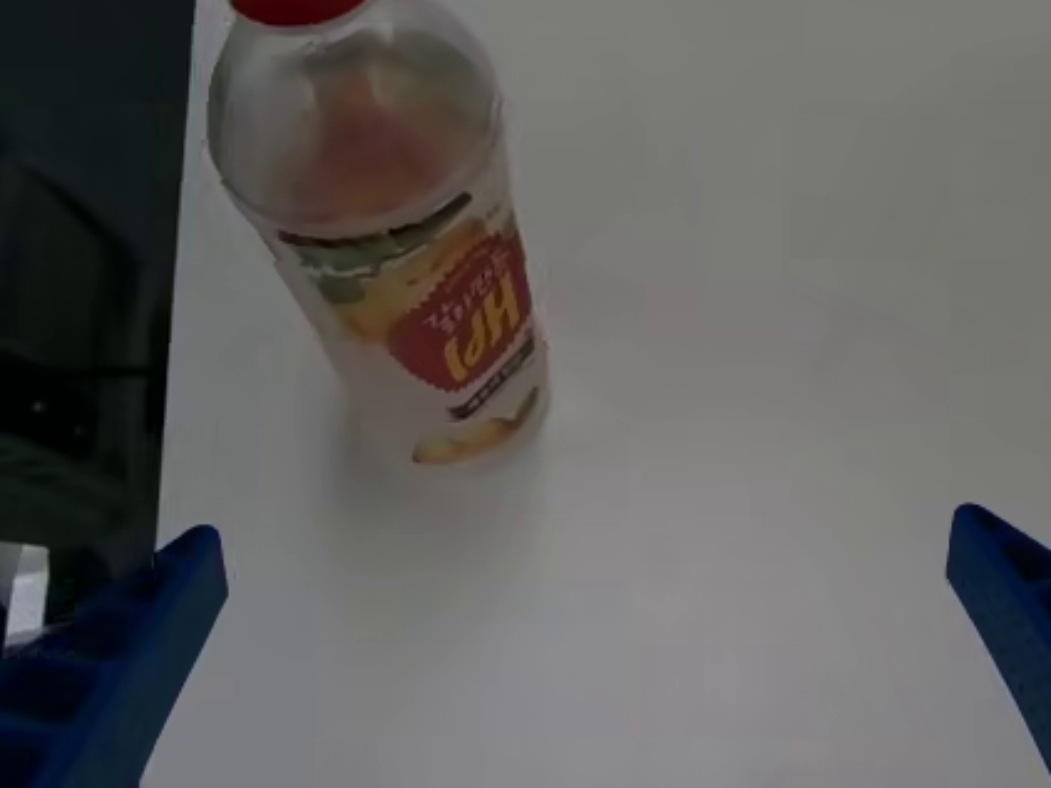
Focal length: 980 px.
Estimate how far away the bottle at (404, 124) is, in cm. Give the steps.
Physical size ~ 6.2 cm
Opposite edges: (249, 219), (491, 72)
Size in pixels = sqrt((491 - 249)**2 + (219 - 72)**2) = 283 px
Depth = focal length * physical size / size in pixels = 980 * 6.2 / 283 = 21.5 cm
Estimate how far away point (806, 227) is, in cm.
37.6
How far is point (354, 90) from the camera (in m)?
0.195
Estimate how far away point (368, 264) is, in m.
0.218
